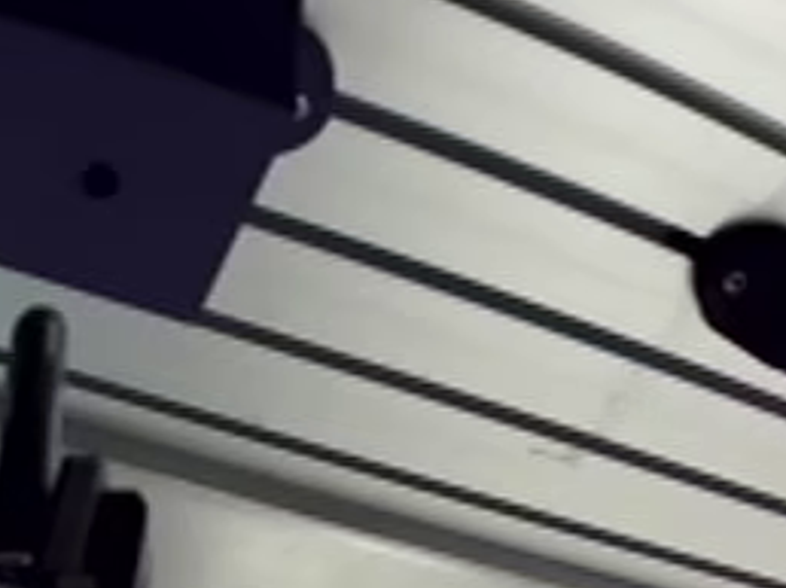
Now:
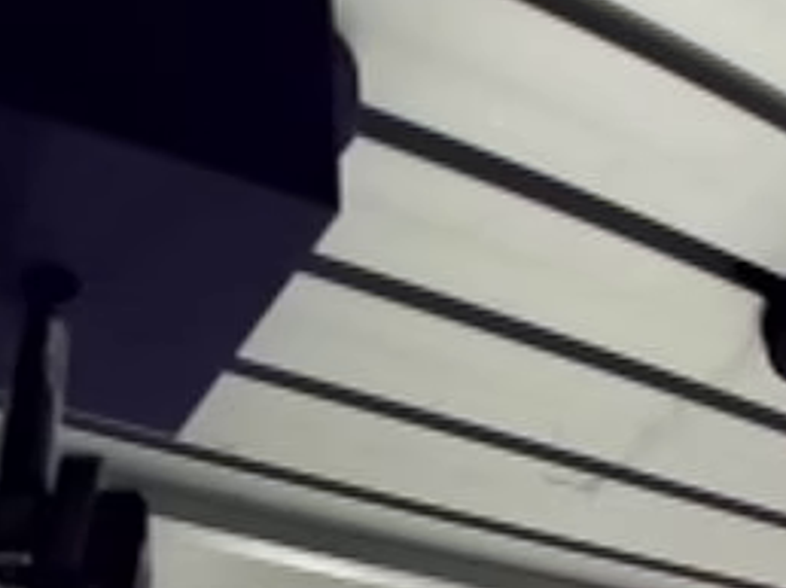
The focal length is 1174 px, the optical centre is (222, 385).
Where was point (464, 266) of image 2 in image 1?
[434, 234]
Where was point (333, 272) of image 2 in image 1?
[325, 241]
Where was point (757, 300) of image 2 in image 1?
[685, 262]
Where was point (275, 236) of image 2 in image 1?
[254, 134]
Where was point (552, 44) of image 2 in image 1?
[479, 35]
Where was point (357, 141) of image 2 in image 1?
[333, 121]
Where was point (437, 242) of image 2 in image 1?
[410, 212]
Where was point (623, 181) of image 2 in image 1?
[551, 151]
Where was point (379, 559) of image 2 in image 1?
[392, 534]
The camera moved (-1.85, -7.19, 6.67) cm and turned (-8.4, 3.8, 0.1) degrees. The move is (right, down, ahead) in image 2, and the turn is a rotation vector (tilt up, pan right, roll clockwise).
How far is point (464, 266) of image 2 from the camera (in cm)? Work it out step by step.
Same point in image 1: (434, 234)
Lens distortion: small
Corrected for the turn = (434, 234) rotated by (8.4, -3.8, -0.1) degrees = (359, 56)
Disparity in y = 56 - 266 = -210 px
Pixels from centre = 56 - 385 = -329 px
Depth = (focal length * move down - pixels from centre * move ahead) / disparity = (1174 * (-7.19) - (-329) * 6.67) / (-210) = (-8441.06 - (-2194.43)) / (-210) = -6246.63 / (-210) = 29.7 cm
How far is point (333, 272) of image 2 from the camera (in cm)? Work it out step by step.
Same point in image 1: (325, 241)
Lens distortion: small
Corrected for the turn = (325, 241) rotated by (8.4, -3.8, -0.1) degrees = (248, 62)
Disparity in y = 62 - 272 = -210 px
Pixels from centre = 62 - 385 = -323 px
Depth = (focal length * move down - pixels from centre * move ahead) / disparity = (1174 * (-7.19) - (-323) * 6.67) / (-210) = (-8441.06 - (-2154.41)) / (-210) = -6286.65 / (-210) = 29.9 cm
